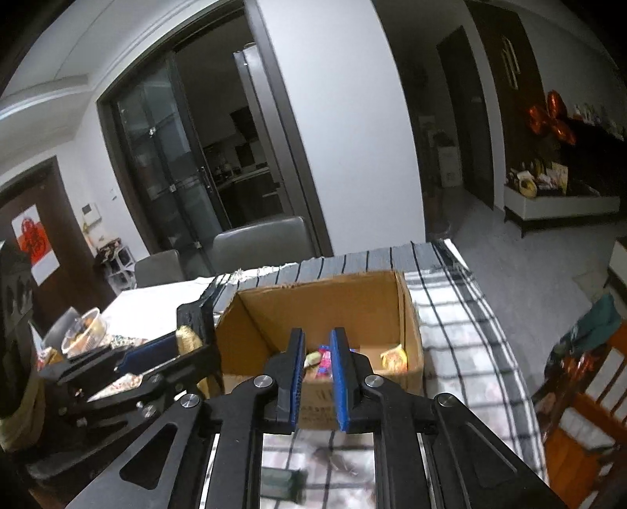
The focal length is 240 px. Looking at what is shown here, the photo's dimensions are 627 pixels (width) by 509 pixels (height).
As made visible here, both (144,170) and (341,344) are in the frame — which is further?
(144,170)

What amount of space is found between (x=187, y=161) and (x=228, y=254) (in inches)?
44.32

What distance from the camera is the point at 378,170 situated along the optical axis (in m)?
1.237

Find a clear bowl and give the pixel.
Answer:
(83, 333)

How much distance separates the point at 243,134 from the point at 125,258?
250.5 cm

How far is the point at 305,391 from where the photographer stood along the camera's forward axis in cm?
19.4

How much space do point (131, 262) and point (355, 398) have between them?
247.1 centimetres

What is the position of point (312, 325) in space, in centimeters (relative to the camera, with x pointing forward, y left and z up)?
(35.0, 0.1, -10.6)

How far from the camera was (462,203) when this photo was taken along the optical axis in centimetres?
243.4

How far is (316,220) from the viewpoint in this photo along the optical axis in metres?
1.464

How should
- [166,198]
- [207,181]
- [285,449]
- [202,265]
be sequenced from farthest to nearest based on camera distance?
[202,265] → [166,198] → [207,181] → [285,449]

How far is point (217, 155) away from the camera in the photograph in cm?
349.1

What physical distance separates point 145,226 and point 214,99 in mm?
2432

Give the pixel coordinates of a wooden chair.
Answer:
[584, 411]

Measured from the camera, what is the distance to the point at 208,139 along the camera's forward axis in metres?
3.306

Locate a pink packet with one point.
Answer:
(325, 362)

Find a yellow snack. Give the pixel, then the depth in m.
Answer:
(394,358), 0.287 m

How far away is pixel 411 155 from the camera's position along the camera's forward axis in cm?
116.0

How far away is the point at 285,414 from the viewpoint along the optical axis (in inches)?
2.60

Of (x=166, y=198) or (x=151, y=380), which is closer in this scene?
(x=151, y=380)

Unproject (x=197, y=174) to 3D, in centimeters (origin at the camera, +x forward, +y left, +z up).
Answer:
(151.3, 82.3, 58.1)
